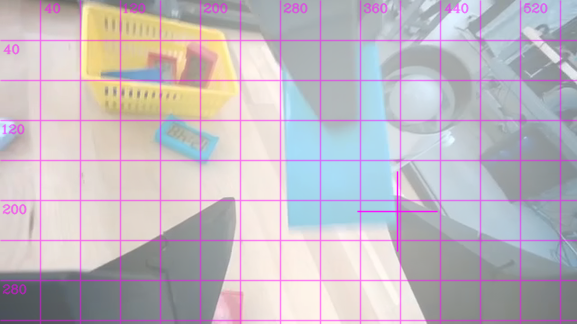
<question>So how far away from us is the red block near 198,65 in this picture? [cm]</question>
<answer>35.1</answer>
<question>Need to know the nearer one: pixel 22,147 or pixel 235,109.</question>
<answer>pixel 22,147</answer>
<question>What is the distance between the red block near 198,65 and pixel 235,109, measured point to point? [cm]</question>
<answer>7.6</answer>
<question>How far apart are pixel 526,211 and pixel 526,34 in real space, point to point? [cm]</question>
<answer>140.3</answer>
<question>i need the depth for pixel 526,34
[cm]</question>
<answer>222.8</answer>
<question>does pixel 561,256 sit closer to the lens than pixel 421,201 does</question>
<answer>No.</answer>
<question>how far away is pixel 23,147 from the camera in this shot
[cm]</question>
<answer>25.9</answer>
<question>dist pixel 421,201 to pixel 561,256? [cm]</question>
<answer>269.2</answer>
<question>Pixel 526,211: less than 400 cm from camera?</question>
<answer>Yes.</answer>
